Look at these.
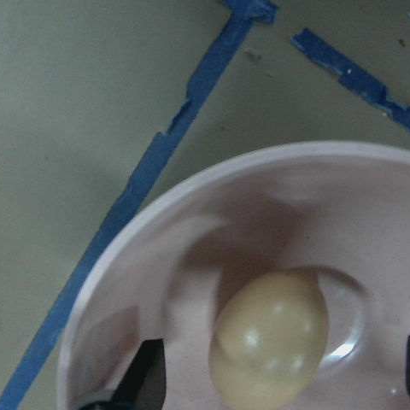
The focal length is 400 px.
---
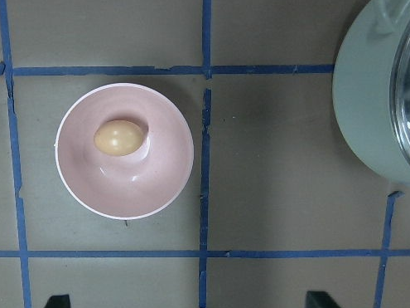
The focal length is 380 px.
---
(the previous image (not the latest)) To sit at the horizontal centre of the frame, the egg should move left.
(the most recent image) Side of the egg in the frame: left.
